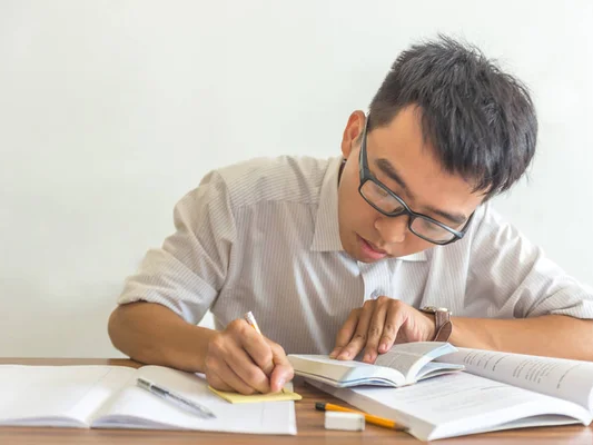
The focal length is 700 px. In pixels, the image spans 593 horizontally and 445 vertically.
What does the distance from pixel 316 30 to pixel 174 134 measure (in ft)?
1.88

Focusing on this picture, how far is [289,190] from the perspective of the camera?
1.61 meters

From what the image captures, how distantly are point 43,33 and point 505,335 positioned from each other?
5.18 ft

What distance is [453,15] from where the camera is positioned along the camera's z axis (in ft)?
7.69

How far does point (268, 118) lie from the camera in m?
2.24

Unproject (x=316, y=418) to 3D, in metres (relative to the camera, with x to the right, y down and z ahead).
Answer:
(0.03, 0.26, 0.92)

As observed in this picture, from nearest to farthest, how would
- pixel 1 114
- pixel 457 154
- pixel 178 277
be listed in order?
1. pixel 457 154
2. pixel 178 277
3. pixel 1 114

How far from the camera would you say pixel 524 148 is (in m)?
1.30

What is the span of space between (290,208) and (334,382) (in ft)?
2.09

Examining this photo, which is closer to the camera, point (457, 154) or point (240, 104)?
point (457, 154)

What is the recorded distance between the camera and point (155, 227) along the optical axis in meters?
2.19

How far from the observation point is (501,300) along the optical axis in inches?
66.5

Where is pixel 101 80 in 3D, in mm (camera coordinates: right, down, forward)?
(-594, -433, 2138)

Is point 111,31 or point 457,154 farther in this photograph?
point 111,31

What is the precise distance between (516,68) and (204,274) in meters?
1.42

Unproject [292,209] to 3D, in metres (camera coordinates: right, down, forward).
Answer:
(-0.01, -0.03, 1.59)

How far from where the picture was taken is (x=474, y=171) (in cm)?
122

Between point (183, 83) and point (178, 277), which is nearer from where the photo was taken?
point (178, 277)

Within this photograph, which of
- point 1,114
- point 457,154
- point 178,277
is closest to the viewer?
point 457,154

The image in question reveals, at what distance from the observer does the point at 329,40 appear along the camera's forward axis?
2.28 meters

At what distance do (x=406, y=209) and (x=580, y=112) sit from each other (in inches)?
57.1

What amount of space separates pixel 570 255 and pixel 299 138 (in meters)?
1.03

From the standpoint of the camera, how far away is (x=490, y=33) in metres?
2.36
